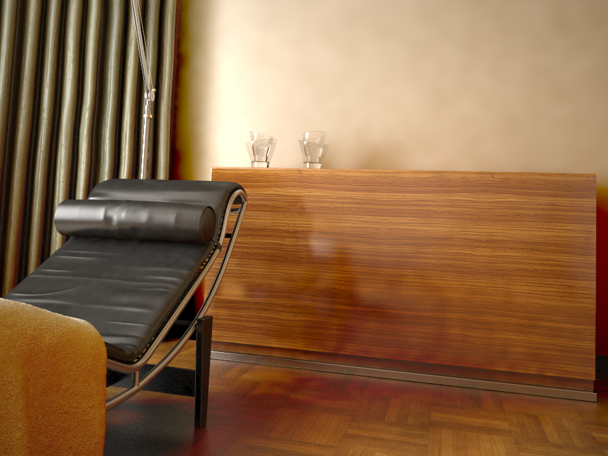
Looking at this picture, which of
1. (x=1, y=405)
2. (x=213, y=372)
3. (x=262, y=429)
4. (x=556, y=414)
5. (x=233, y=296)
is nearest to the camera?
(x=1, y=405)

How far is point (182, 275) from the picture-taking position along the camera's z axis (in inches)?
67.9

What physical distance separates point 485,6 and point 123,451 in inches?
98.7

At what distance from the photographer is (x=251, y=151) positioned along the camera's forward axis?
2649 millimetres

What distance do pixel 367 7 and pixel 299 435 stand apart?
2146 mm

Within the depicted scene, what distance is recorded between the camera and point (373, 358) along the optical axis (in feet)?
7.98

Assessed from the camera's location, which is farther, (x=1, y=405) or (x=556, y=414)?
(x=556, y=414)

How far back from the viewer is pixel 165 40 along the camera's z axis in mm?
2887

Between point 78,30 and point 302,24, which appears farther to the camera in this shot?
point 302,24

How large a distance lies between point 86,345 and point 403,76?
2142mm

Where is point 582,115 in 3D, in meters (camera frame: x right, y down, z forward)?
(1.34, -0.54, 2.58)

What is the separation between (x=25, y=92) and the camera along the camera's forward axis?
8.45 feet

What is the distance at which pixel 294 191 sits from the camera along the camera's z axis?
2488 mm

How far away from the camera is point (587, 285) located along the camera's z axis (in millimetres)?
2183

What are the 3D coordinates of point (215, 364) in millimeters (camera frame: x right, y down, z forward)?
(-395, 609, 2518)

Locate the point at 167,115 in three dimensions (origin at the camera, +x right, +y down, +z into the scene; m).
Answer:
(-0.73, -0.60, 2.88)

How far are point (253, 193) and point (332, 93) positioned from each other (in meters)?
0.77

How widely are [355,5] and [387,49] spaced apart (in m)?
0.30

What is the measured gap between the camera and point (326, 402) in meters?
2.06

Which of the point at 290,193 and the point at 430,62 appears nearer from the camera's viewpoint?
the point at 290,193

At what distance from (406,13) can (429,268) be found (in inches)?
53.9

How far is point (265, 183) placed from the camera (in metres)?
2.52

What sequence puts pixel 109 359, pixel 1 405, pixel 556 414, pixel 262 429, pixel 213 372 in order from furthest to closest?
pixel 213 372, pixel 556 414, pixel 262 429, pixel 109 359, pixel 1 405
